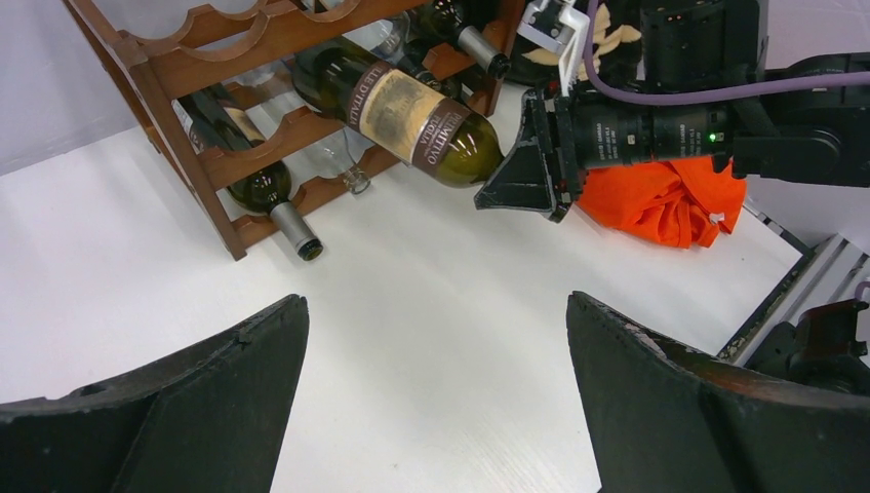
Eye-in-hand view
1. Would rotating the camera to the left push the reddish-brown rack at (161, 69) further from the centre of view?
no
2. Would the test x < width / 2 evaluate to true for the reddish-brown rack at (161, 69)?
yes
